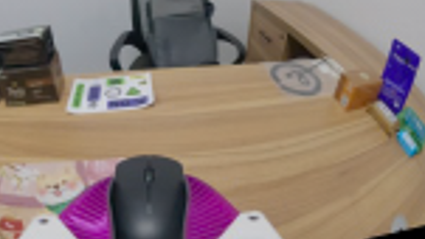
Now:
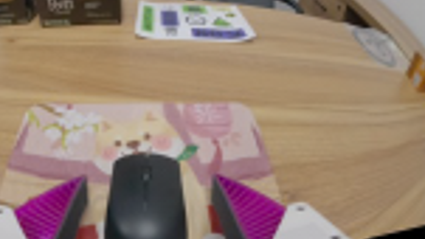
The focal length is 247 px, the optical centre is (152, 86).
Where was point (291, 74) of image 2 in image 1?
[178, 129]
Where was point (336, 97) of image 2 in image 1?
[217, 142]
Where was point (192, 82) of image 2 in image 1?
[98, 145]
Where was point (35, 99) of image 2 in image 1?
[4, 161]
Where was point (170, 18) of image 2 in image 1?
[94, 93]
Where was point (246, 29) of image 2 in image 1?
[149, 95]
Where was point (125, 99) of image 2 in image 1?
[54, 159]
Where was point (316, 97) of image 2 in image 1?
[195, 145]
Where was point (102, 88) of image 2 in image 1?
[42, 152]
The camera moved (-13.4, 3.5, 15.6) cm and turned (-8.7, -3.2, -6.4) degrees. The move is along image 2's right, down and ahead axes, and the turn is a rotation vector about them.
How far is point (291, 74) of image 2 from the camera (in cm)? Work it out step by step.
In image 1: (178, 129)
Lens distortion: too large to triangulate
Estimated depth ≈ 32.3 cm
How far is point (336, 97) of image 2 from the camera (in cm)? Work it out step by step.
In image 1: (217, 142)
Lens distortion: too large to triangulate
Estimated depth ≈ 28.9 cm
